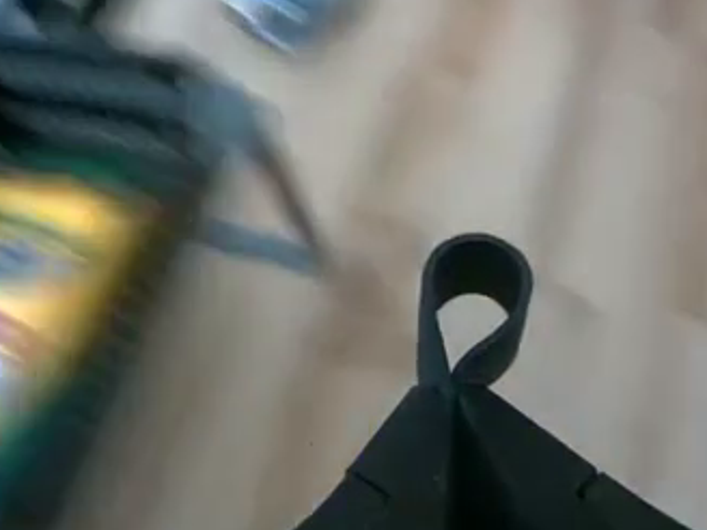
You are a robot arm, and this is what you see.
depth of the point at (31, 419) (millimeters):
202
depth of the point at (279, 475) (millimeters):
341
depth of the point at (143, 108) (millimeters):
234
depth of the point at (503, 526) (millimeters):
75
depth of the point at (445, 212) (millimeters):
389
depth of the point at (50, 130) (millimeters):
258
